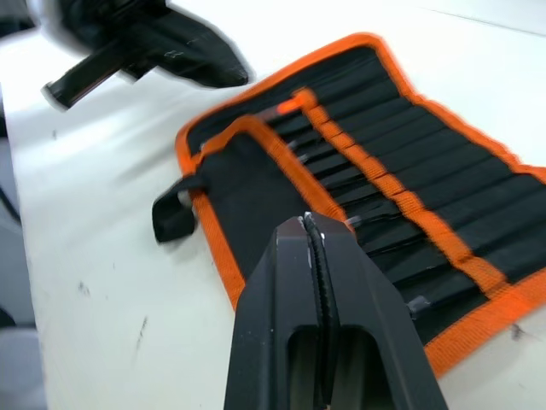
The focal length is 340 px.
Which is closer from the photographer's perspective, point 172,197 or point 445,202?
point 445,202

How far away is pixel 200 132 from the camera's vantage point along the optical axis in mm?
238

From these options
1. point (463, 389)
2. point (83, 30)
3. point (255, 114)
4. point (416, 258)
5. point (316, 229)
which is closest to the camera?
point (316, 229)

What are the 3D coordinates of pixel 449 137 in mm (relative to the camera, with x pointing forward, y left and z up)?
(186, -99, 37)

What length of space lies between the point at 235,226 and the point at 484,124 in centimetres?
14.9

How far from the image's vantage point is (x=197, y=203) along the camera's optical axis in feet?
0.635

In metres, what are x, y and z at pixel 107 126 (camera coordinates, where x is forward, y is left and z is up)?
(0.283, 0.140, 0.065)

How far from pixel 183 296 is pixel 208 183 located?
72 millimetres

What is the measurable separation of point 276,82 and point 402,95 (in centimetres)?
8.8

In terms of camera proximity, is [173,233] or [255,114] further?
[255,114]

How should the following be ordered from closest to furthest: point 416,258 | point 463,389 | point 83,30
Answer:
point 463,389
point 416,258
point 83,30

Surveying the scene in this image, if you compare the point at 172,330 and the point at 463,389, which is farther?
the point at 172,330

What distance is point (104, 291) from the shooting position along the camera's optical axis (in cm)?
16.9

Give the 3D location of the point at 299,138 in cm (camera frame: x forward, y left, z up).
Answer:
(21.3, -1.7, 4.1)

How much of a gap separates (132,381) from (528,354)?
147 millimetres

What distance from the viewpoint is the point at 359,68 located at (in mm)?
240

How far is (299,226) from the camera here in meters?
0.086

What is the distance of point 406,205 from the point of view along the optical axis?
0.160m

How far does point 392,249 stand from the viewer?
14.8 centimetres

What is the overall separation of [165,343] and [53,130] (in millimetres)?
249

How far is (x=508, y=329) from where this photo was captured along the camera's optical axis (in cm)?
11.8

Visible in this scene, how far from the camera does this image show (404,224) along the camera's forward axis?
155 millimetres
